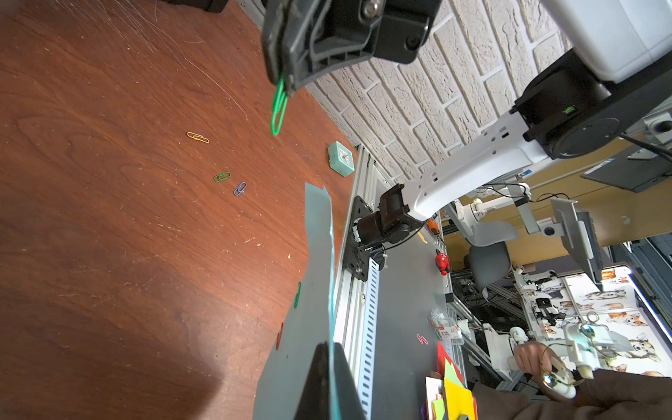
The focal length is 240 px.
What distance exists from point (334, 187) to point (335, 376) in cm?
46.6

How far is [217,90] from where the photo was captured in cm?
37.8

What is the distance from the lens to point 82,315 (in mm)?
194

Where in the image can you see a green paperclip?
(279,105)

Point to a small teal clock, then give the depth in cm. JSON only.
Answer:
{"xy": [341, 158], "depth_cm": 53.7}

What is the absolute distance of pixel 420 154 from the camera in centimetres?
69.8

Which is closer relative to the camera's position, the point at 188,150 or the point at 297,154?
the point at 188,150

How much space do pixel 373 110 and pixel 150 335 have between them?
62.3cm

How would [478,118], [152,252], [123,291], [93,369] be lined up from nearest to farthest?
[93,369] < [123,291] < [152,252] < [478,118]

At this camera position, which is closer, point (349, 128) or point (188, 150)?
point (188, 150)

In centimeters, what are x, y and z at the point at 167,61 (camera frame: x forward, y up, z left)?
(32.8, 20.2, 22.8)

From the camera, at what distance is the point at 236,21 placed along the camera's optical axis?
471 millimetres

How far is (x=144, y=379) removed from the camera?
0.682 ft

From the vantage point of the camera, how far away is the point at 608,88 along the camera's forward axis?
0.249 m

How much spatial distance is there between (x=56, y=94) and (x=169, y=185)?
12.0cm

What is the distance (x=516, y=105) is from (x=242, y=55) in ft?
1.521

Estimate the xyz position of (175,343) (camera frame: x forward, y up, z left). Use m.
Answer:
(0.233, -0.118, 0.153)

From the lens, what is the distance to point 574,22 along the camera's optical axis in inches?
8.00

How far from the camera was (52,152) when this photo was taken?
0.214 metres
